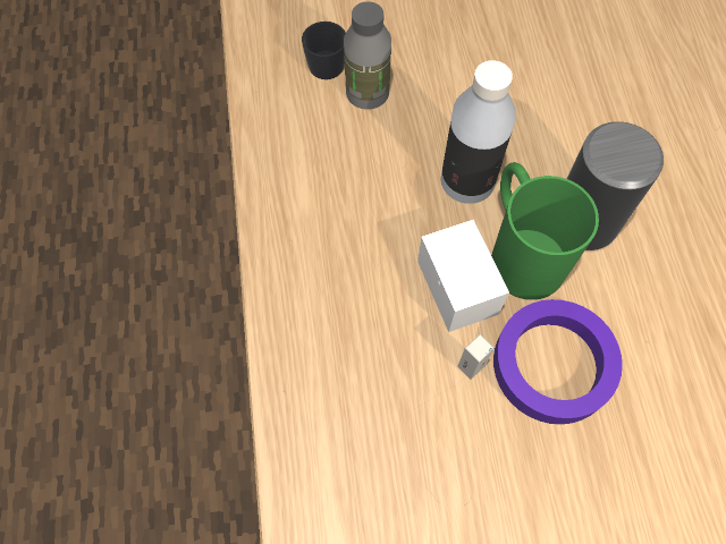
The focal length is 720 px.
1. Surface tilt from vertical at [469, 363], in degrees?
0 deg.
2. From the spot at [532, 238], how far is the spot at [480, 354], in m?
0.153 m.
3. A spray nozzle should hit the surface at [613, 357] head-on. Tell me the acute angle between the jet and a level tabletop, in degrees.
90 deg.
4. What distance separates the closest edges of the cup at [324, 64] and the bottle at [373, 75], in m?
0.010 m.
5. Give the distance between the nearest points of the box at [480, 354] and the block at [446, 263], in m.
0.026 m.
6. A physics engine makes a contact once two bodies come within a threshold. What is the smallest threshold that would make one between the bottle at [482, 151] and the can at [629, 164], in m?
0.060 m.
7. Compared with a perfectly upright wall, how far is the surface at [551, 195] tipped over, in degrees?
1 deg.
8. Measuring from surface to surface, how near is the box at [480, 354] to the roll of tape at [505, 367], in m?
0.008 m.
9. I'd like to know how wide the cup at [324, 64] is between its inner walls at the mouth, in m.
0.043 m.
